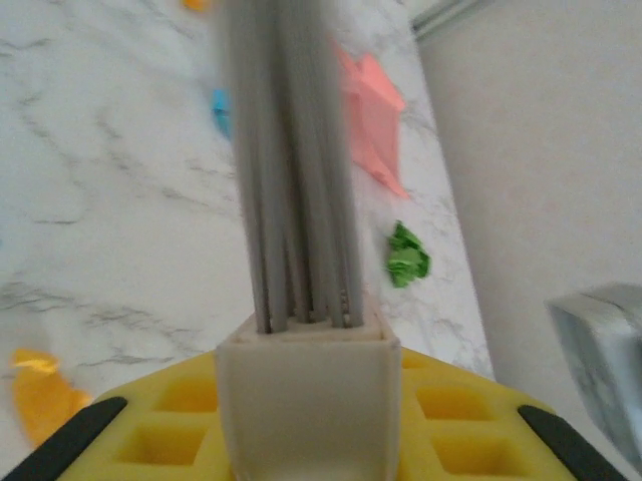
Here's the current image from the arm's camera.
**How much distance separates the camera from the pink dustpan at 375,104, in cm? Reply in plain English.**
Seen from the camera, the pink dustpan at 375,104 lies at a depth of 47.7 cm.

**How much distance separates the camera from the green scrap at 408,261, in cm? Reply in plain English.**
Seen from the camera, the green scrap at 408,261 lies at a depth of 39.7 cm.

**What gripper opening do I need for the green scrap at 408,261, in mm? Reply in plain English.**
The width of the green scrap at 408,261 is 40 mm.

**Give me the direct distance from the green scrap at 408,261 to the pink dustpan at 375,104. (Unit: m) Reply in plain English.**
The vector from the green scrap at 408,261 to the pink dustpan at 375,104 has a length of 0.204 m.

